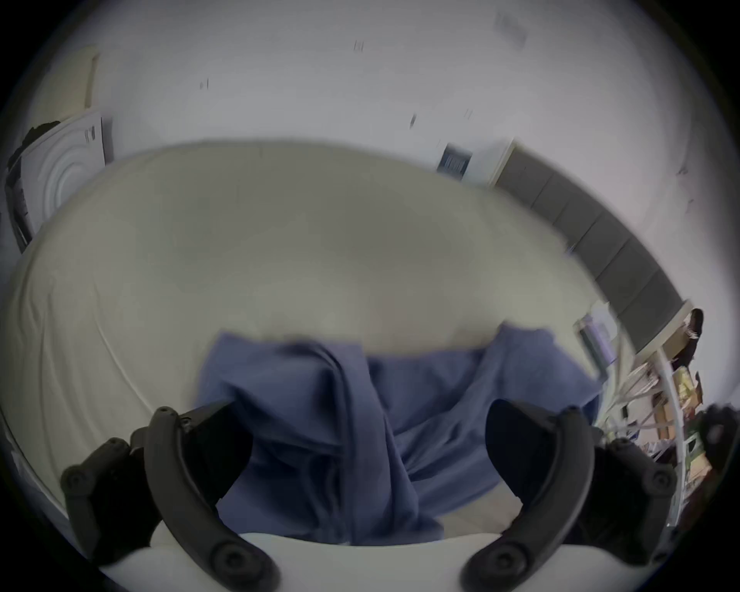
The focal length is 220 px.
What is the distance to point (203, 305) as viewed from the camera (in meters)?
0.180

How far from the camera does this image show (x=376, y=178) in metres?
0.550

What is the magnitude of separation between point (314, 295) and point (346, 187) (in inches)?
12.88

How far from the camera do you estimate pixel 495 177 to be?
1.017 m

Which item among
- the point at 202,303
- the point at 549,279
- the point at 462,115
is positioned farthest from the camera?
the point at 462,115

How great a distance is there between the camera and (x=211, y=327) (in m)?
0.170

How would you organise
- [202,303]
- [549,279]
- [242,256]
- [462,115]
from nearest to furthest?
[202,303], [242,256], [549,279], [462,115]

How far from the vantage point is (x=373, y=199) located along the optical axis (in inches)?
17.23

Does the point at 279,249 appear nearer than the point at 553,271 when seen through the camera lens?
Yes

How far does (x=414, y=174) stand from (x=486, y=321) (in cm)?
66.2

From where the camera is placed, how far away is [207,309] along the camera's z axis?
179 mm

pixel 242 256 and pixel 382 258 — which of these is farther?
pixel 382 258

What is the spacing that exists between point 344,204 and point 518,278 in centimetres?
40.2

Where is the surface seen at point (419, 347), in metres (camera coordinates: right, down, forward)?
(0.053, 0.054, 0.228)

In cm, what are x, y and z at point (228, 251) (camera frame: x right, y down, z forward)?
(-17.7, -5.7, 23.4)

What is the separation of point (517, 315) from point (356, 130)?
97.7 cm

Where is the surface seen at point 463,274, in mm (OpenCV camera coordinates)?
(156, -38, 346)

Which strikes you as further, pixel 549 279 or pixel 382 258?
pixel 549 279

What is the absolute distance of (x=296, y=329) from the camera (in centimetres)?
19.9

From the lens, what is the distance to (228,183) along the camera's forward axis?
1.138 feet

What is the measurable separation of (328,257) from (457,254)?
9.61 inches

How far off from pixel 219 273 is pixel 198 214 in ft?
0.515

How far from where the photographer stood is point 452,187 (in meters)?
0.761
